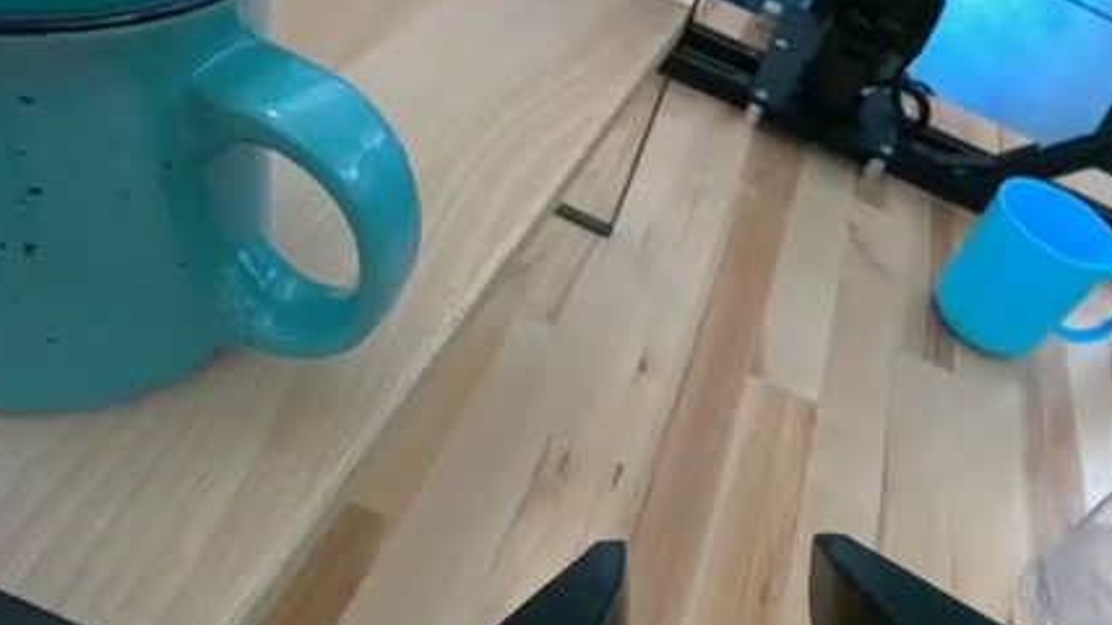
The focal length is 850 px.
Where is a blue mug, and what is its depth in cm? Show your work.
Position in the image: (1037, 253)
Edges: (996, 353), (1093, 211)
Apparent size = √((1093 - 996)² + (353 - 211)²) = 172 px
Physical size ≈ 11.1 cm
Depth = focal length × physical size / apparent size = 850 × 11.1 / 172 = 54.9 cm
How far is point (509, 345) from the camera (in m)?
0.453
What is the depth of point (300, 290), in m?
0.192
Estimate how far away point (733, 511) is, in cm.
42.7
